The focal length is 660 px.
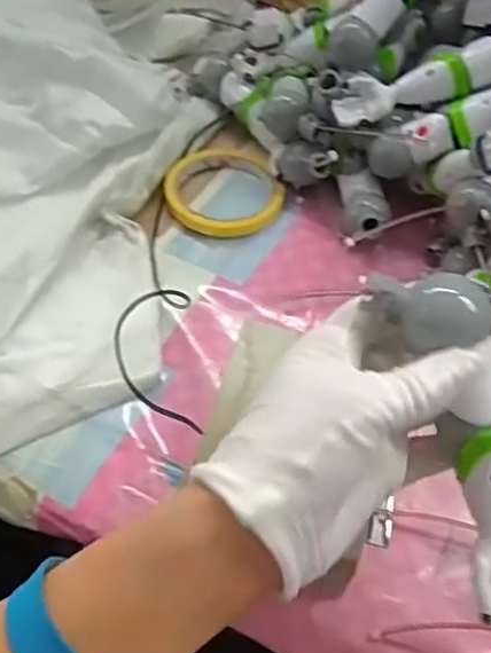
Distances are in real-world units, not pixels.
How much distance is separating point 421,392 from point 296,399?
0.153 ft

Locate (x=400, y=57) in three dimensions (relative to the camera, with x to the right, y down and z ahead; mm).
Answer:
(125, -217, 528)

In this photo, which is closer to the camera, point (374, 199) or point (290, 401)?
point (290, 401)

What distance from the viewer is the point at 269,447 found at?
23.1 cm

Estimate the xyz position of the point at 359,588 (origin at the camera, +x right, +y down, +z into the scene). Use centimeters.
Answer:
(6.1, 14.1, 35.9)

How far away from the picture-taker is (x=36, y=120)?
56.0cm

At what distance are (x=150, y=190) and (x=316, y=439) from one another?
0.340m

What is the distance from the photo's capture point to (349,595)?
1.167 ft

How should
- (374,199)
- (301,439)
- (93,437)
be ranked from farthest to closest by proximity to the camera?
(374,199), (93,437), (301,439)

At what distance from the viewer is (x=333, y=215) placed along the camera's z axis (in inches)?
20.53

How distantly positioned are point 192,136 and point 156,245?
0.118 meters

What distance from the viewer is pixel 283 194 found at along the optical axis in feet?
1.724

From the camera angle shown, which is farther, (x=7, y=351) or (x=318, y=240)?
(x=318, y=240)

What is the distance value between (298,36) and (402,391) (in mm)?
400

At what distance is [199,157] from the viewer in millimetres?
552

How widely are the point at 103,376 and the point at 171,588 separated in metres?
0.202

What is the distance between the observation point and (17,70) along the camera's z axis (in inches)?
21.90

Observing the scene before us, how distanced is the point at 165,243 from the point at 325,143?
0.148 m

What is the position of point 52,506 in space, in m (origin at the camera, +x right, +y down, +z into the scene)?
(-0.113, 0.106, 0.391)

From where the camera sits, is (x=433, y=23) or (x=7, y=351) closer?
(x=7, y=351)

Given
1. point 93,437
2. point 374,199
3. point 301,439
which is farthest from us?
point 374,199

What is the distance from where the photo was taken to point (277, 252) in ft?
1.659

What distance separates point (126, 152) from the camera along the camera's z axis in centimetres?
54.2
